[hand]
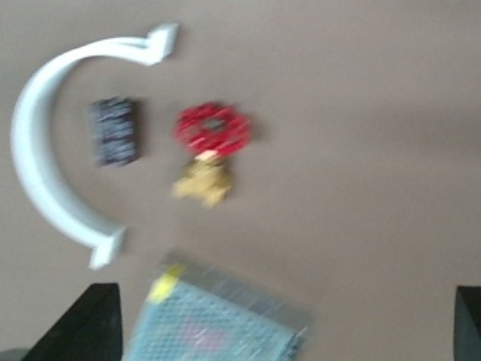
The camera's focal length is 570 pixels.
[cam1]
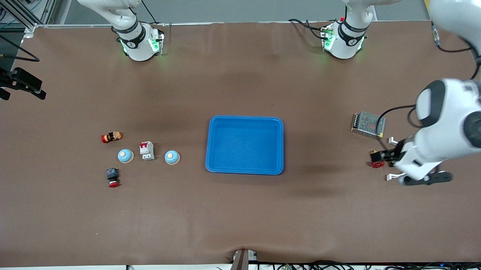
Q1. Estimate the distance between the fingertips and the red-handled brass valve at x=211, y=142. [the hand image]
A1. 238mm.

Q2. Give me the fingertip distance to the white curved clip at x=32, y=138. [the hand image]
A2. 345mm.

